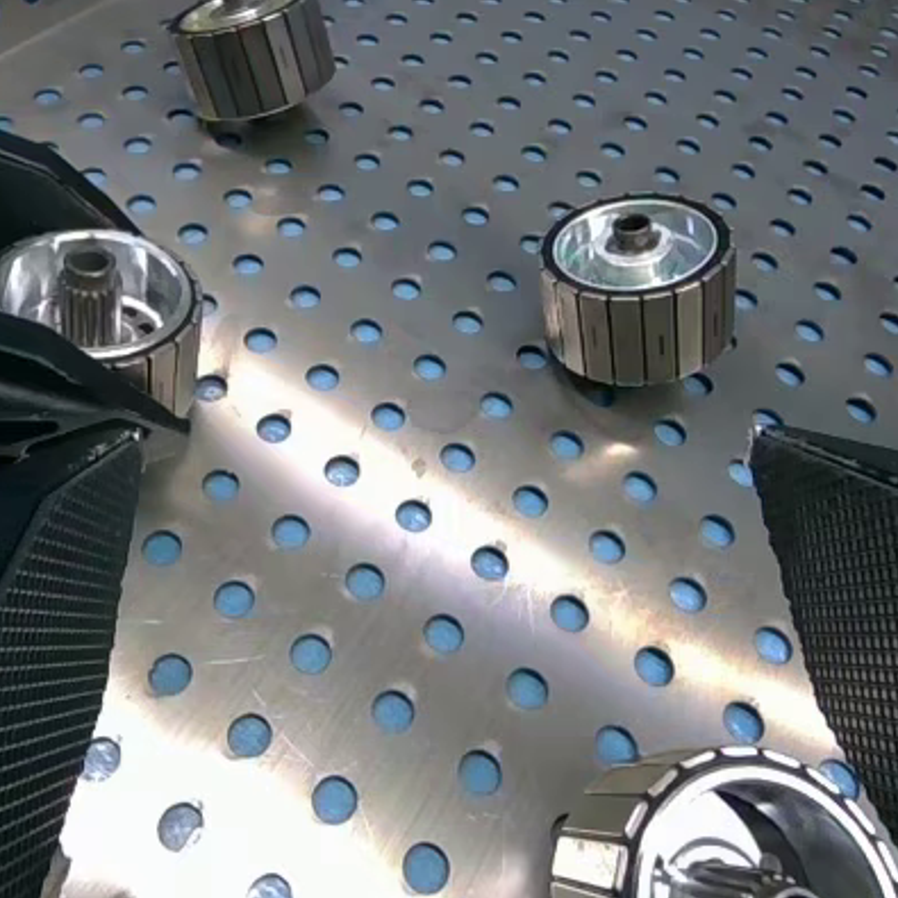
Q1. Is the metal roller at pixel (x=637, y=264)'s width bigger than 0.06 meters? True or false?
A1. False

Q2. Tell me the distance from the camera to the metal roller at pixel (x=637, y=264). Answer in meters.
A2. 0.174 meters

